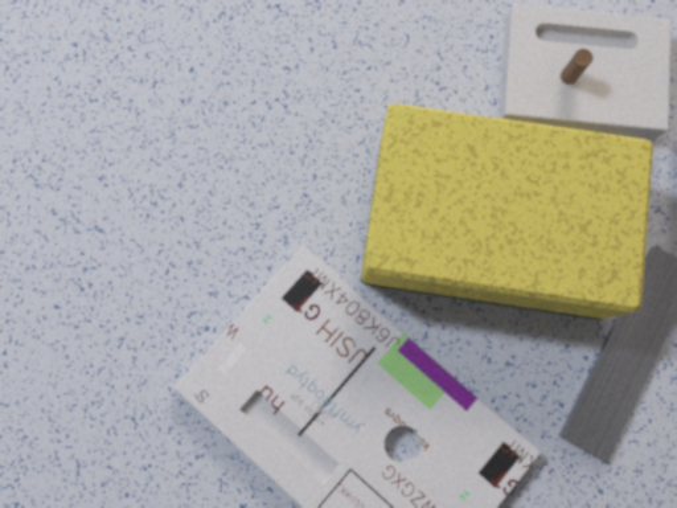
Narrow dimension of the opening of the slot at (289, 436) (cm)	1.1
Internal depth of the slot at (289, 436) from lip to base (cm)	0.4
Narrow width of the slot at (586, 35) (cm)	0.9
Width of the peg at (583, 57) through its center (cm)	0.8
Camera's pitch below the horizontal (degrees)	80
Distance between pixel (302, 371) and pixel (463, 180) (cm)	10.1
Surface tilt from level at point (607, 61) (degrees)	0
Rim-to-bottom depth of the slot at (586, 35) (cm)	0.5
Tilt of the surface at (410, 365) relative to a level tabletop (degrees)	0
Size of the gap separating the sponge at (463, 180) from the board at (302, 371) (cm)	0.5
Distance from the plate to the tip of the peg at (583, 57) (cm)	1.9
